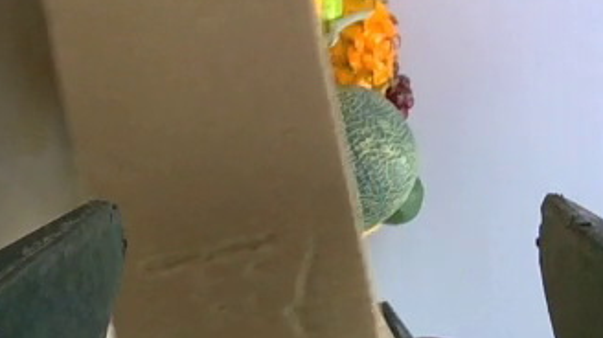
Teleop check — nudging the hand 1.8 cm forward, would it still be short of the cardboard at (195, 85)? True or false?
true
Right or left: which way to slide the gripper toward the cardboard at (195, 85)?
Left, no doubt.
